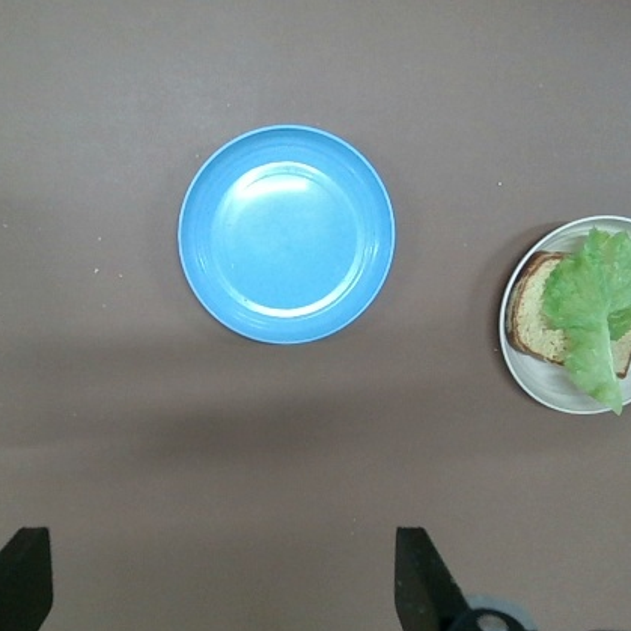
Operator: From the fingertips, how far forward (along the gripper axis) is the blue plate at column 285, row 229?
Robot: About 397 mm.
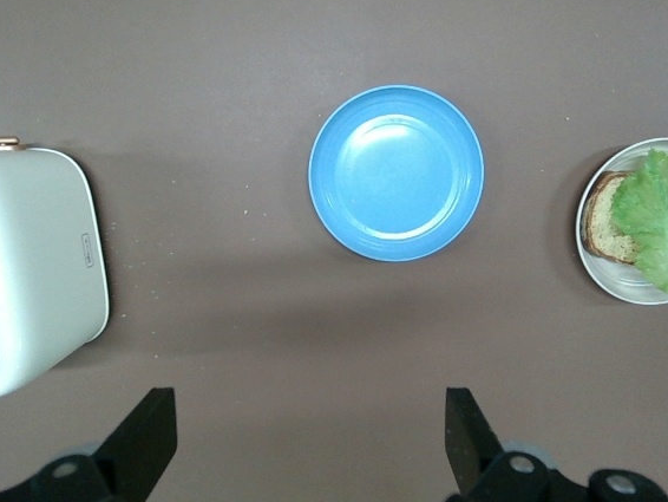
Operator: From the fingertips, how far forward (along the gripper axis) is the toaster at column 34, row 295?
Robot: About 246 mm.
